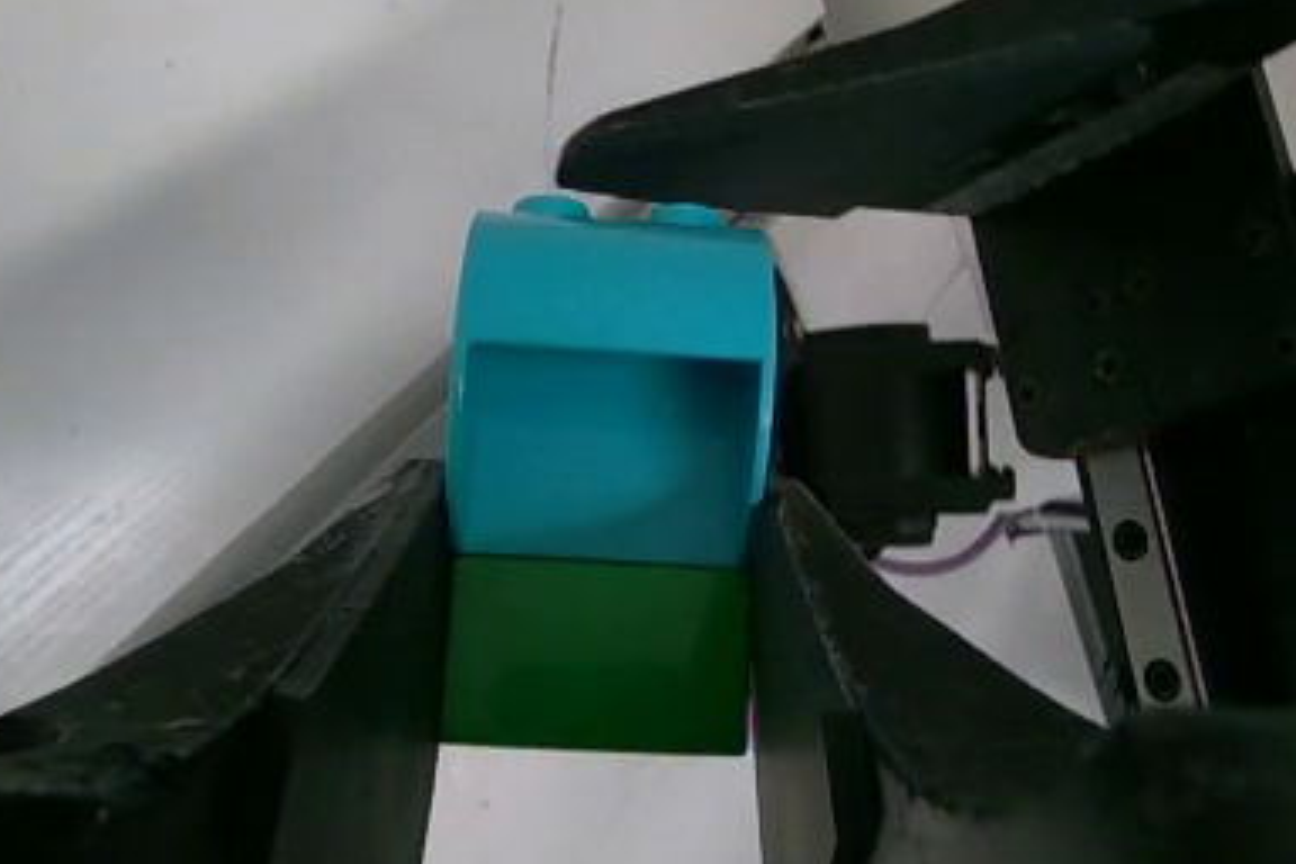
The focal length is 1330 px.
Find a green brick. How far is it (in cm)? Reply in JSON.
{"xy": [572, 656], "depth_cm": 13.6}
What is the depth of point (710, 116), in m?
0.159
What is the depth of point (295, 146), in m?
0.447
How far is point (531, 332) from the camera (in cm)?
13.1
